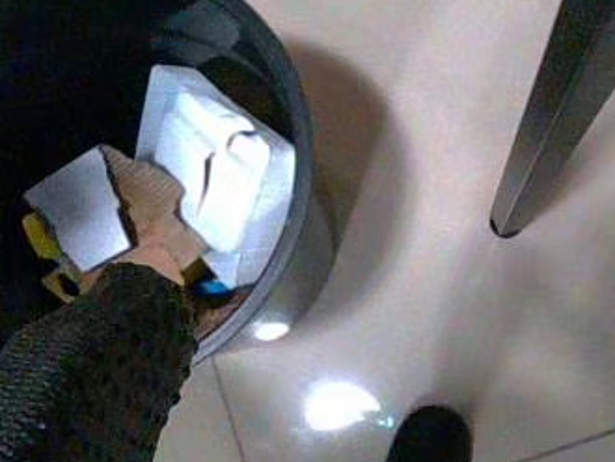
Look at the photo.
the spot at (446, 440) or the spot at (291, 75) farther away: spot at (446, 440)
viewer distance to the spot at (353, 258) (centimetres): 65
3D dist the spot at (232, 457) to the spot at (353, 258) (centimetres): 20
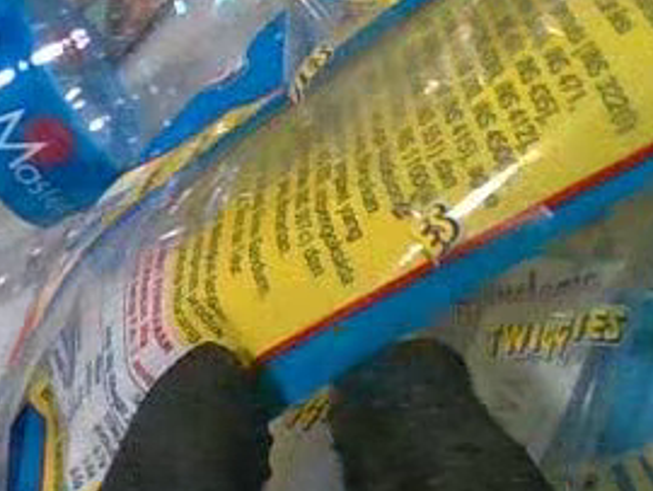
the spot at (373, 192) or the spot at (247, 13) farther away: spot at (247, 13)
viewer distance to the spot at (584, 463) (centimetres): 11
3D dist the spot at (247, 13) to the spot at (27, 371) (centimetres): 8
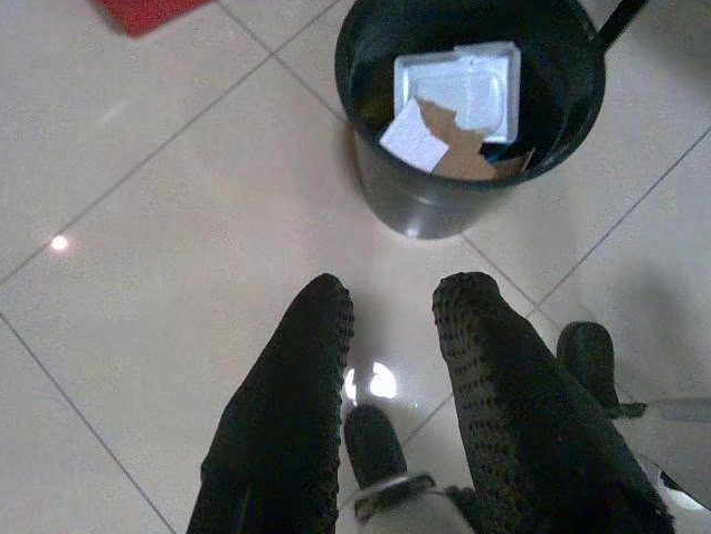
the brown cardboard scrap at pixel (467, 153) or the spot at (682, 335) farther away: spot at (682, 335)
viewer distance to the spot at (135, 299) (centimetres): 65
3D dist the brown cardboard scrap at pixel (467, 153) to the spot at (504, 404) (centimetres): 52
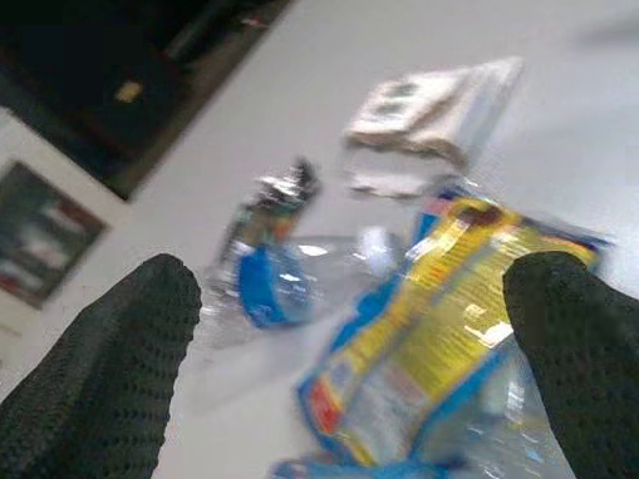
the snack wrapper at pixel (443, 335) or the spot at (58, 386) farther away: snack wrapper at pixel (443, 335)
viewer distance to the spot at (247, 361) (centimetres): 33
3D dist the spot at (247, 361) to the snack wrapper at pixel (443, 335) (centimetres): 16
